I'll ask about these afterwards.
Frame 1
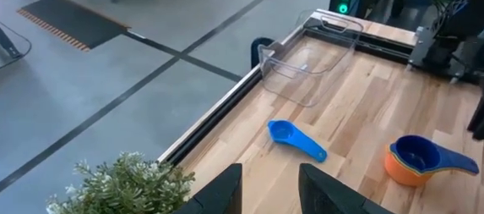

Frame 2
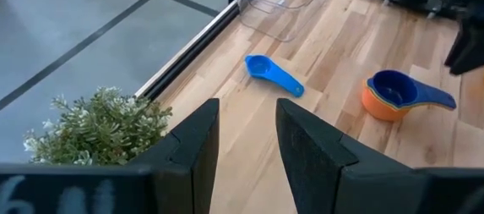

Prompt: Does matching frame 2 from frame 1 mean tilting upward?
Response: no

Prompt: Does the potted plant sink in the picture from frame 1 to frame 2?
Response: no

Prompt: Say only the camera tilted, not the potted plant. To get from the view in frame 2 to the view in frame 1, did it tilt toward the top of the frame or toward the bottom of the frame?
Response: toward the top of the frame

